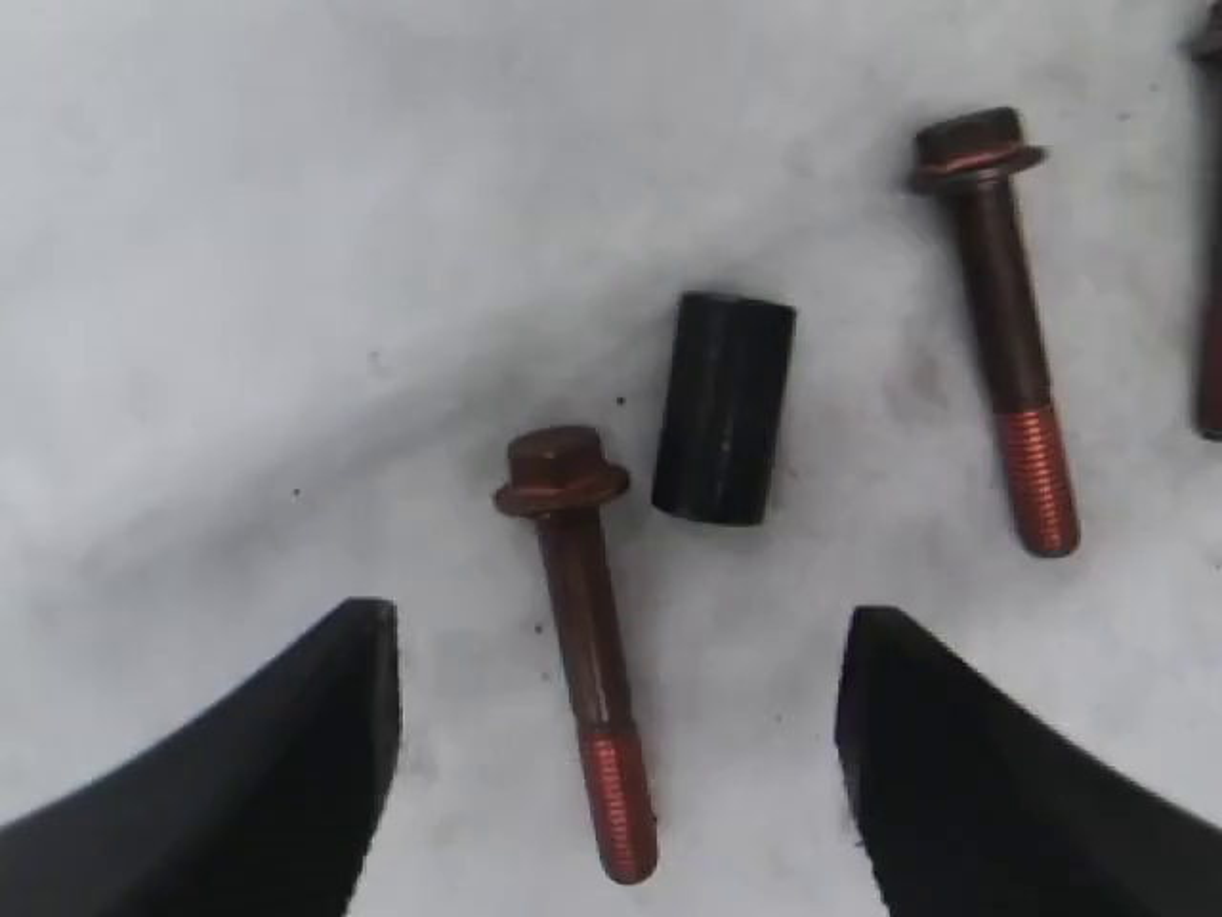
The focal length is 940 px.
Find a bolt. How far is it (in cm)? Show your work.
Pixel: (969, 157)
Opposite edges: (973, 116), (1008, 487)
Size in pixels = √((1008 − 973)² + (487 − 116)²) = 373 px
True size ≈ 6.1 cm
Depth = focal length × true size / size in pixels = 940 × 6.1 / 373 = 15.4 cm
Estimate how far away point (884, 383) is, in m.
0.156
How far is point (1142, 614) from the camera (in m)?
0.170
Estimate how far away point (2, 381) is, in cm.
13.2
